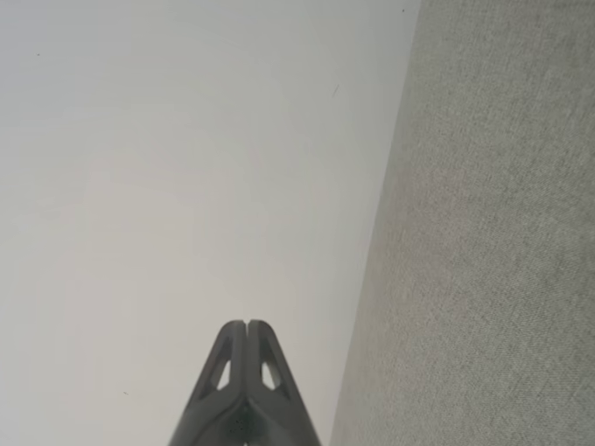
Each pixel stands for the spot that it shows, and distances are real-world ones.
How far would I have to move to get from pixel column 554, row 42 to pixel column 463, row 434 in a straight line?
About 7 inches.
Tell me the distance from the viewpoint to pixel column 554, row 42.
About 7 inches.
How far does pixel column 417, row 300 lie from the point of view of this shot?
About 11 inches.
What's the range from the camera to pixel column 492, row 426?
About 8 inches.
